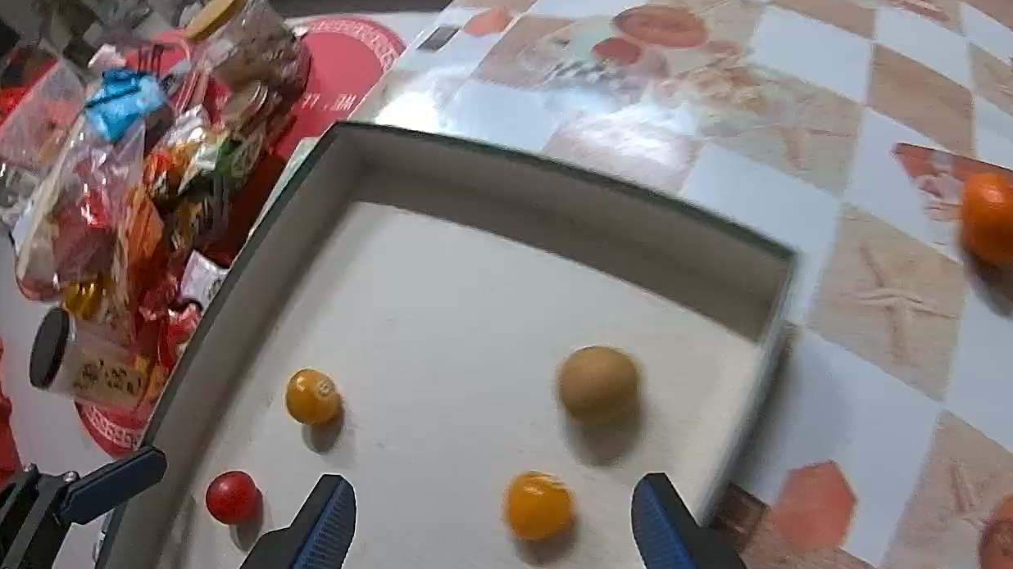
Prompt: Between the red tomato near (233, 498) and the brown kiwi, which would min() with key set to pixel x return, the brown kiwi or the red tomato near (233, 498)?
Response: the red tomato

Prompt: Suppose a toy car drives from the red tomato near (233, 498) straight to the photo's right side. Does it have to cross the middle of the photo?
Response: yes

